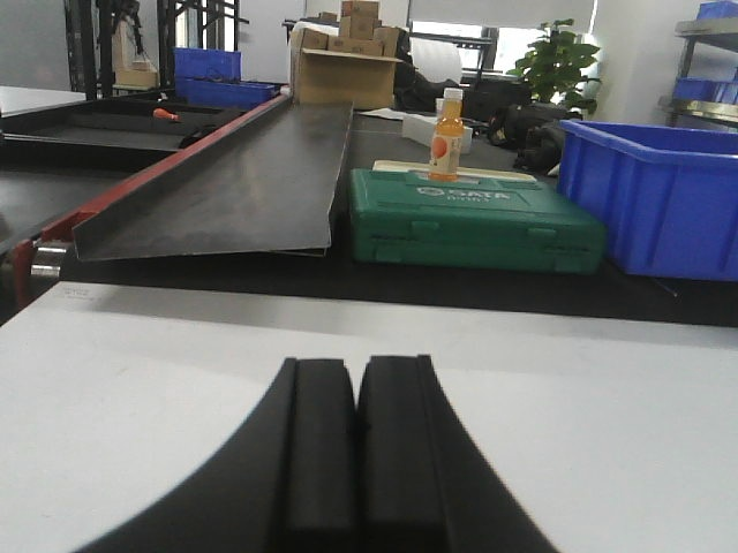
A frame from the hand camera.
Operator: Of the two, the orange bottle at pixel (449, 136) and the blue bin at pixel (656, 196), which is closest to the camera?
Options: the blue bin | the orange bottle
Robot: the blue bin
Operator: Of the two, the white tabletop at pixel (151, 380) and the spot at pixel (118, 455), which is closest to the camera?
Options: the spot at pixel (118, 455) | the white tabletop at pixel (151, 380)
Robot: the spot at pixel (118, 455)
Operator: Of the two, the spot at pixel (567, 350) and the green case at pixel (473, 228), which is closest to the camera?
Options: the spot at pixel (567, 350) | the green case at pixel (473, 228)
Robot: the spot at pixel (567, 350)
